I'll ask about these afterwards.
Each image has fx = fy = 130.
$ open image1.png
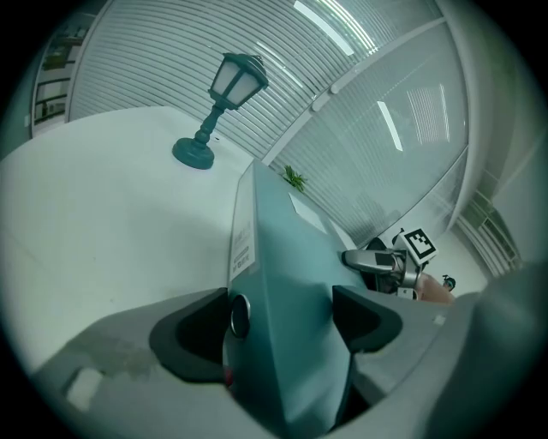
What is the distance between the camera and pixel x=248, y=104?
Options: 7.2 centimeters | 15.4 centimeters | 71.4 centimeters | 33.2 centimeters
33.2 centimeters
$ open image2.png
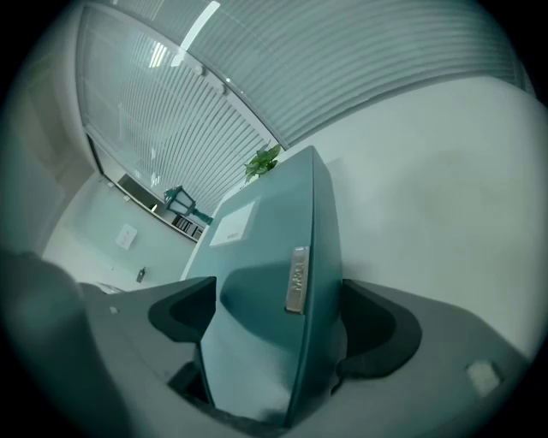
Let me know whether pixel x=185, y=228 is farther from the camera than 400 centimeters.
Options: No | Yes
No
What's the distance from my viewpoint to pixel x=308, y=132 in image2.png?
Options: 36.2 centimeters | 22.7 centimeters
36.2 centimeters
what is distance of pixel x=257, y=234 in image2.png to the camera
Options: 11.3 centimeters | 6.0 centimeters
11.3 centimeters
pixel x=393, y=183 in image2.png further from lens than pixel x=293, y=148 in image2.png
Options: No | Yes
No
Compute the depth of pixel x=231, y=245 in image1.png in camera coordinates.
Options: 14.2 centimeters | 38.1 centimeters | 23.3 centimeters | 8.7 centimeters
14.2 centimeters
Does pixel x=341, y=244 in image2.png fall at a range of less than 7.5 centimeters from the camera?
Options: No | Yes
No
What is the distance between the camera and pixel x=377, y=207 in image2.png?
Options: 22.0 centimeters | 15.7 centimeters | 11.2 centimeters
11.2 centimeters
